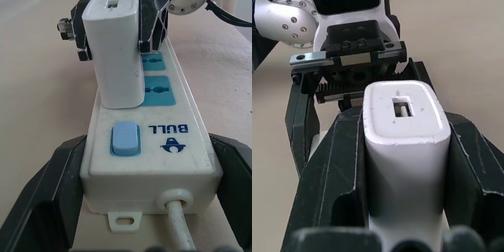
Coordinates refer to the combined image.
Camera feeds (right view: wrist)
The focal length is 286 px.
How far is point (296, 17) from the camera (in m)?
0.270
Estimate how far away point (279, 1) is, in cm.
27.1
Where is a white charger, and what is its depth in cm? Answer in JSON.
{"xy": [404, 133], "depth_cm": 7.2}
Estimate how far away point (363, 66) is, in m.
0.180
